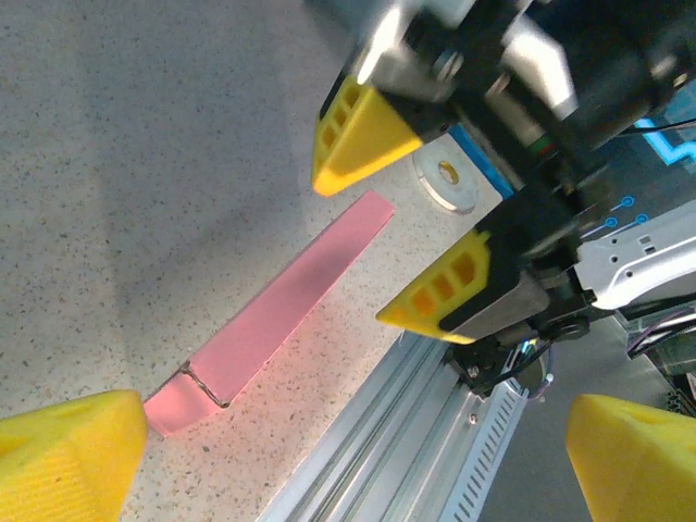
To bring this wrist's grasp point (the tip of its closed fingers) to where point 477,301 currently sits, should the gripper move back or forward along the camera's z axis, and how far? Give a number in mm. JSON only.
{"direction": "forward", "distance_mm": 50}

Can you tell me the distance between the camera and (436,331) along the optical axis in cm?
15.7

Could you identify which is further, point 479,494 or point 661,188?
point 661,188

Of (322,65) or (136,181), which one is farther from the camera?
(322,65)

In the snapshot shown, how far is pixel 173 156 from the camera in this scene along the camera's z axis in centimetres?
40.2

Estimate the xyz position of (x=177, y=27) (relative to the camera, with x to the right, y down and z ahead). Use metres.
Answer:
(-0.194, -0.266, 0.479)

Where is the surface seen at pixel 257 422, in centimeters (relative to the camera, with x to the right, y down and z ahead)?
(-7.2, 12.9, 33.7)

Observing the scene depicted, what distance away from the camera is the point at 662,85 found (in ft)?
0.477

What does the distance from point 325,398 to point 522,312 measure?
0.844 feet

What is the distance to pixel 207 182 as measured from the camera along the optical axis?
410 millimetres

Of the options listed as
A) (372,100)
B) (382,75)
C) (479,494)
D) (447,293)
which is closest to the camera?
(382,75)

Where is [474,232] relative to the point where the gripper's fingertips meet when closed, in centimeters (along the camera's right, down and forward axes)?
(4.2, -4.4, 5.1)

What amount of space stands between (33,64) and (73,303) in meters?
0.224

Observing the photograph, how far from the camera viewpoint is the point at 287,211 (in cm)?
44.9

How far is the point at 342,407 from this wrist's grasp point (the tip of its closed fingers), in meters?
0.307

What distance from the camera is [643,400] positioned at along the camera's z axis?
679mm

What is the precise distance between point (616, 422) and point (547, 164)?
8.3cm

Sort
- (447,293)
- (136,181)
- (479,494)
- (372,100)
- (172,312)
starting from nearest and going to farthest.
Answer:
(447,293)
(372,100)
(172,312)
(136,181)
(479,494)

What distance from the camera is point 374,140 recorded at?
0.682 feet

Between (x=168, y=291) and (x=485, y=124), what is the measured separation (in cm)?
28.7

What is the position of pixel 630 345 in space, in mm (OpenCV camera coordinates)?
(488, 147, 724)

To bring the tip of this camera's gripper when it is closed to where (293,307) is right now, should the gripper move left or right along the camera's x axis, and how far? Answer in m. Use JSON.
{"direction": "left", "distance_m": 0.033}

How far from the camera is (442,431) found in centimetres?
43.3

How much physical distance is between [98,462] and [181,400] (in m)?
0.165

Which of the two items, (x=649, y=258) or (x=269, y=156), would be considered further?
(x=269, y=156)

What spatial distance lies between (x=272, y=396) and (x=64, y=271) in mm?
185

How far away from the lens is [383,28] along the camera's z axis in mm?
99
